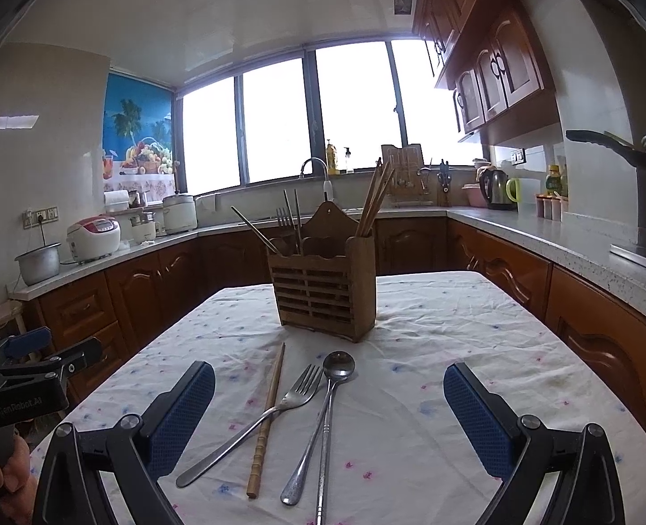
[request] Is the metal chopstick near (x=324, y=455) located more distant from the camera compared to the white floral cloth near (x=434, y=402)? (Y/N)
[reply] N
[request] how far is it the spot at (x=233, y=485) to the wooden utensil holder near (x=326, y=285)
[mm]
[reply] That's roughly 267mm.
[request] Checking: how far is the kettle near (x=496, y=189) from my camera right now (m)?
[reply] Close to 1.258m.
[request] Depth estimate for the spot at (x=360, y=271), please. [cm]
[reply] The camera is 35.6cm from the spot at (x=360, y=271).
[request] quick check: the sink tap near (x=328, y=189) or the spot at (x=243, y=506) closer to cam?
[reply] The spot at (x=243, y=506) is closer.
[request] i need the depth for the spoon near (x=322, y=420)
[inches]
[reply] Maybe 8.8in.
